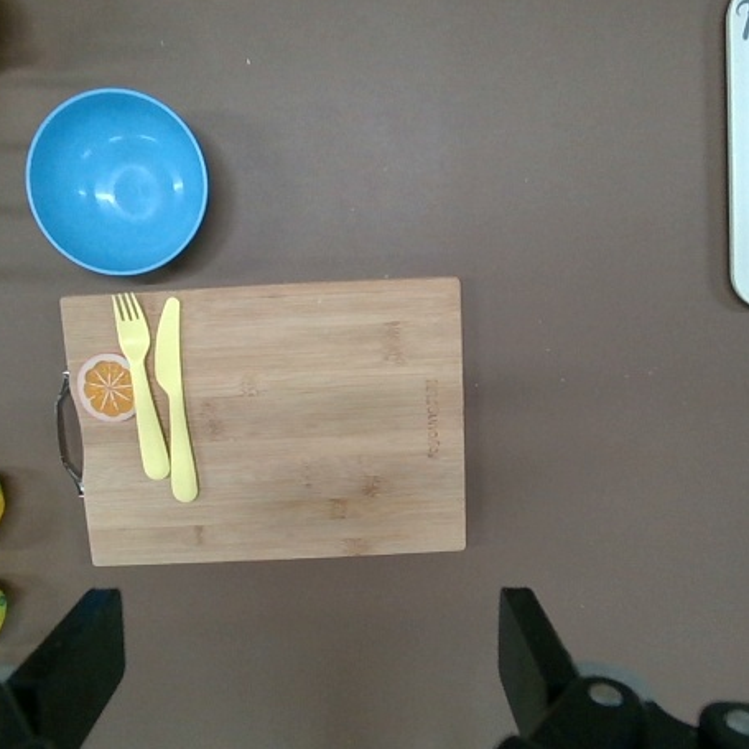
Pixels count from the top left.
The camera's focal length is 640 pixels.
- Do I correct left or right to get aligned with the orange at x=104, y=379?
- left
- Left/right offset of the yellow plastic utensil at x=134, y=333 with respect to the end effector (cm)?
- left 16.9 centimetres
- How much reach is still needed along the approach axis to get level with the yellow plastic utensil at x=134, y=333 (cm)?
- 36.3 centimetres
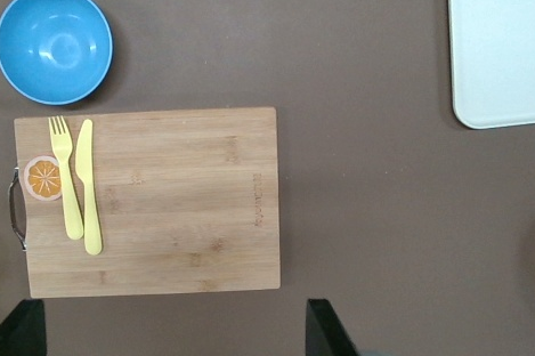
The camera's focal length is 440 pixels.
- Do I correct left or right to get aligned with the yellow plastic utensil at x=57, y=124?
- left
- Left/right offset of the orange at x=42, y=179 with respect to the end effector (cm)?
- left 19.4 centimetres
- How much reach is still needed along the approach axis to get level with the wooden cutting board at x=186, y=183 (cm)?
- 39.5 centimetres
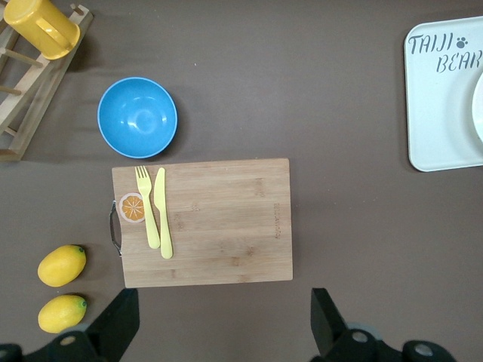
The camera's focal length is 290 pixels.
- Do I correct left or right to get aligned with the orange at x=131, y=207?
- left
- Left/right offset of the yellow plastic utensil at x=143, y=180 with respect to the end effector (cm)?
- left 17.5 centimetres
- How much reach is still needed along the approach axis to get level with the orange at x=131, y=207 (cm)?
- 38.2 centimetres
